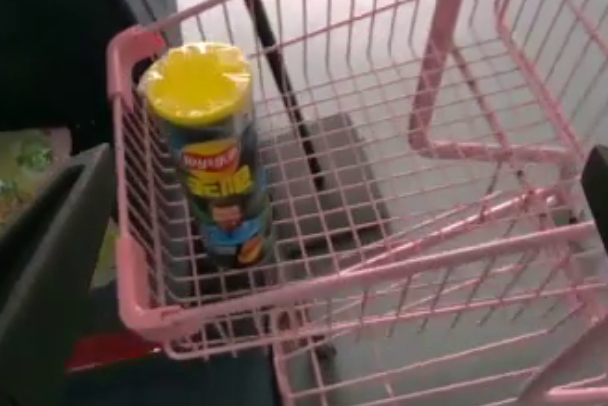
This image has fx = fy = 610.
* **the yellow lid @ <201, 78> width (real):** 7 cm
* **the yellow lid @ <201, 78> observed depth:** 39 cm
